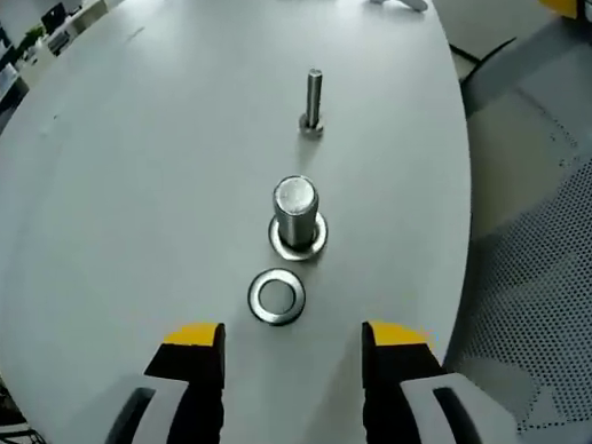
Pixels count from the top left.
The thick stud at pixel (296,213) and the white counter at pixel (136,190) are 16cm apart.
From the washer at pixel (277,295) to the thin stud at pixel (313,102) it is 13cm.
Of the white counter at pixel (136,190) and the washer at pixel (277,295), the one with the larger depth is the white counter.
From the lens, pixel (208,46) is about 24cm away.
Measured point to point, pixel (385,347) and pixel (208,46) are 36cm apart.
Of the thin stud at pixel (313,102) and the thick stud at pixel (296,213), the lower depth value goes to the thick stud.
In this image, the depth of pixel (276,66) is roughly 22cm.
The depth of pixel (346,213) is 17cm.
